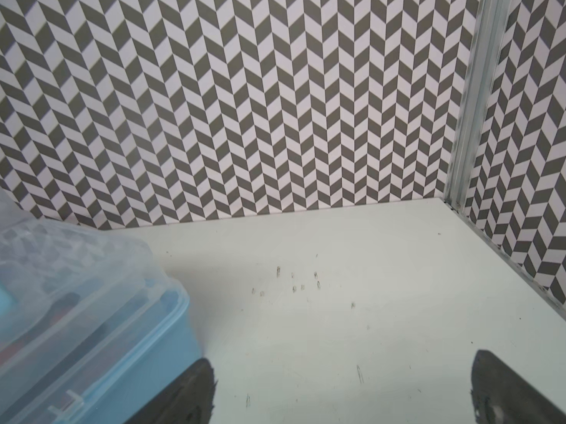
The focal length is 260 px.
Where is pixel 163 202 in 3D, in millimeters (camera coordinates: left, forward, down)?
(219, 516, -15)

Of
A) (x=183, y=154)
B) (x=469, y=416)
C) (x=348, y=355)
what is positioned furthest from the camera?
(x=183, y=154)

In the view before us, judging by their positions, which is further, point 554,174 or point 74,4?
point 74,4

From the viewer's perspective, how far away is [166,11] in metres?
0.397

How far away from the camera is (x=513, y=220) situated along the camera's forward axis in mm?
372

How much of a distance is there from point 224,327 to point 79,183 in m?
0.401

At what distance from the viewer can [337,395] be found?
21.7 centimetres

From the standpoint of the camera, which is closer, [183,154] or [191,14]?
[191,14]

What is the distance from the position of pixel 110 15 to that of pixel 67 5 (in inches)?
2.11

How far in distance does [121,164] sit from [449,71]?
59.3cm

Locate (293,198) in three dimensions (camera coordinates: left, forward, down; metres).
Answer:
(-0.024, 0.511, -0.023)

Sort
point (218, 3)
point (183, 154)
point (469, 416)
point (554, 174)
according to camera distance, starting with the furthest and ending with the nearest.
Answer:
point (183, 154) > point (218, 3) > point (554, 174) > point (469, 416)

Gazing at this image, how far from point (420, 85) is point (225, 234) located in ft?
1.381

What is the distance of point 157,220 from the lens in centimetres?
52.8

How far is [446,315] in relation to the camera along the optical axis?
0.270 meters

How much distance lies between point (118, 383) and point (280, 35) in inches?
17.30

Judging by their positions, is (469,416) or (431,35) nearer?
(469,416)

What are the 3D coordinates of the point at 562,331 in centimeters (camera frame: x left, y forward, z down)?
(-29.7, 23.7, 11.9)

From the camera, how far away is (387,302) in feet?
0.969

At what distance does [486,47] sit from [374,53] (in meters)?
0.183

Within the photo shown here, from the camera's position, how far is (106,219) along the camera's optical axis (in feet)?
1.743

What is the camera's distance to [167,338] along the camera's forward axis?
0.212m

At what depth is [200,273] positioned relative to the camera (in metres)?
0.380
